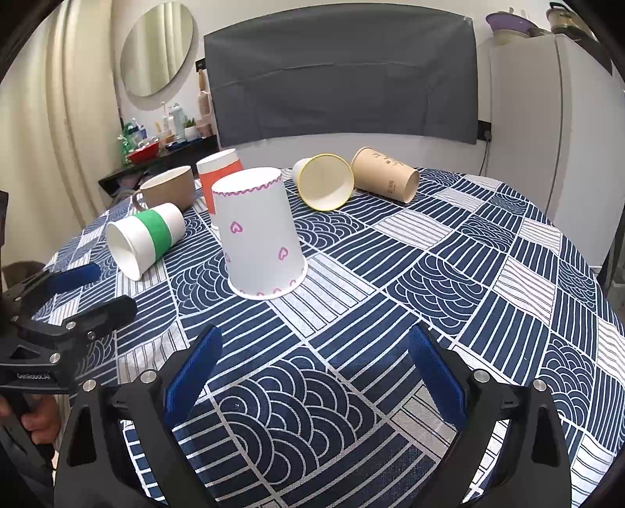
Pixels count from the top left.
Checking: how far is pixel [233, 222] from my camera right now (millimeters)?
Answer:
About 160 millimeters
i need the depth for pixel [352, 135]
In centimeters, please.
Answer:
About 87.6 centimeters
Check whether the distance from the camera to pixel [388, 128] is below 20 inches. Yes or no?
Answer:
No
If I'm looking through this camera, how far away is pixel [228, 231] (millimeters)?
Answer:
About 166 millimeters
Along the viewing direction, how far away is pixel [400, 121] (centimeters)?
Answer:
About 79.5 centimeters
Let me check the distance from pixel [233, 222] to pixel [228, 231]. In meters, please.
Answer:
About 0.009 meters
